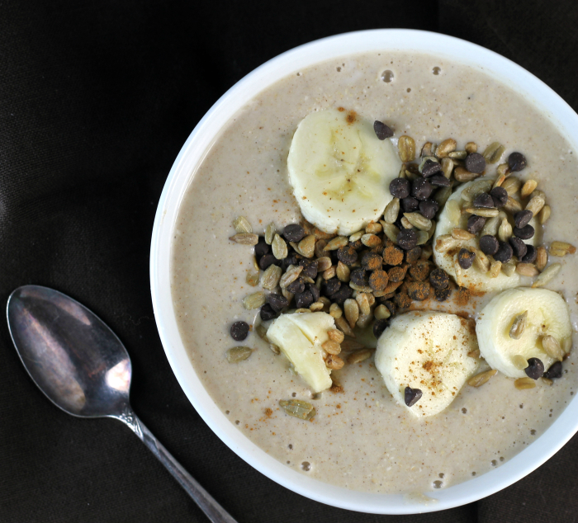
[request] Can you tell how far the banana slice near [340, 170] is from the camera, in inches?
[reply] I'd say 7.9 inches.
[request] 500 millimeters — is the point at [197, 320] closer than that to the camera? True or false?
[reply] true
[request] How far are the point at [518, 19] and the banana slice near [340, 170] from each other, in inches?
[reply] ~3.2 inches
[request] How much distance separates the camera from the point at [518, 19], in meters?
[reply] That's 0.231 meters.
